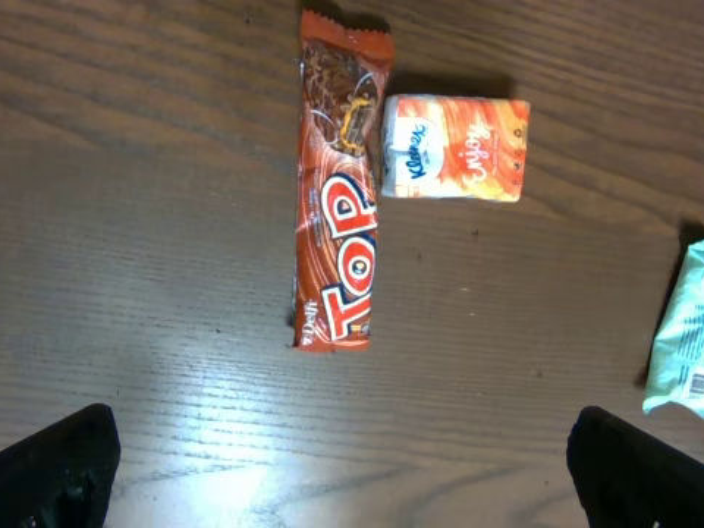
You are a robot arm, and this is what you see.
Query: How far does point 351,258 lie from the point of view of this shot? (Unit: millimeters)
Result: Approx. 255 millimeters.
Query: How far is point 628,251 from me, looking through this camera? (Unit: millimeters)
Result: Approx. 318 millimeters.
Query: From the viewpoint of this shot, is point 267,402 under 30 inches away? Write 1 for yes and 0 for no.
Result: 1
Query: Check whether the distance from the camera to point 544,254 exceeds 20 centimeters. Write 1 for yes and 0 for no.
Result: 1
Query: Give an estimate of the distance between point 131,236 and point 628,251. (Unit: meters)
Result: Approx. 0.308 meters.
